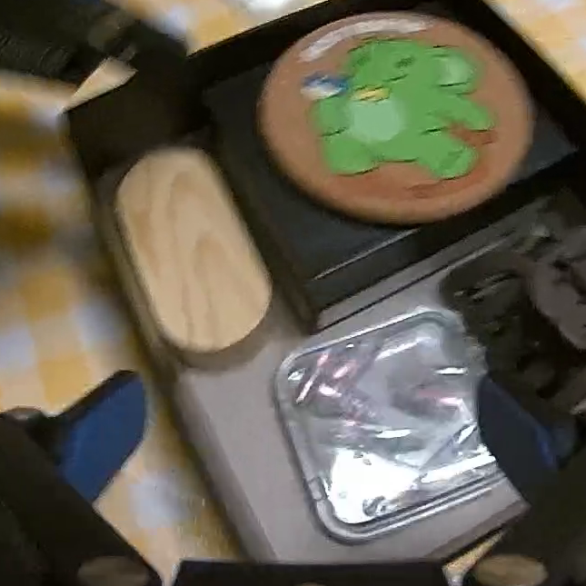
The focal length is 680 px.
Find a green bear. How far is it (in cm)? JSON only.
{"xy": [401, 102], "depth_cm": 24.6}
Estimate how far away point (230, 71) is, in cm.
26.3
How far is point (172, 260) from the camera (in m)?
0.254
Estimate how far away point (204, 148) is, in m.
0.278
